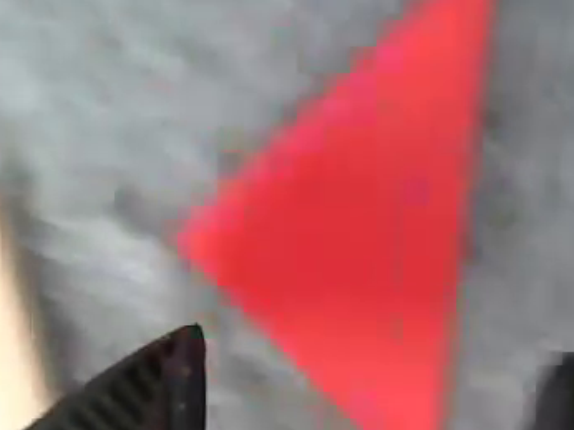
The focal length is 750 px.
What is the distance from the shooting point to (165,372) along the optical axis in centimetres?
10.9

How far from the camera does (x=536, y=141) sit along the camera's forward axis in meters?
0.135

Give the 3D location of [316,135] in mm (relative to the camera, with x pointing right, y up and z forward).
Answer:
(5, 14, 133)

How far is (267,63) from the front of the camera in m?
0.131

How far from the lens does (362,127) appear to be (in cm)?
13.3

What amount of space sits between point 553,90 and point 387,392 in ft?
0.204

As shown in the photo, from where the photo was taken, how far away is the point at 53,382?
14.5 centimetres

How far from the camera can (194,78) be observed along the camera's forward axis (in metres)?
0.131

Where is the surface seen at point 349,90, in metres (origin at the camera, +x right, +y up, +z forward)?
(0.011, 0.021, 0.131)

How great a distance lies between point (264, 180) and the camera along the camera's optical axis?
135 mm

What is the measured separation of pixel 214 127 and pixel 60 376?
5.8 cm

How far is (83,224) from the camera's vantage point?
0.137 meters

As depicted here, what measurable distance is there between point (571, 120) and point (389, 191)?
3.3 cm

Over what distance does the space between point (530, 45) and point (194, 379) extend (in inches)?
3.09

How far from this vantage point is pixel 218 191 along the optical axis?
0.136 meters

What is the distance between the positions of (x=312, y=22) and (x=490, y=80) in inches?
1.26

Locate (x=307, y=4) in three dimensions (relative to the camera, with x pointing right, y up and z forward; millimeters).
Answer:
(3, 36, 129)

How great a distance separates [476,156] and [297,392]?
55 millimetres
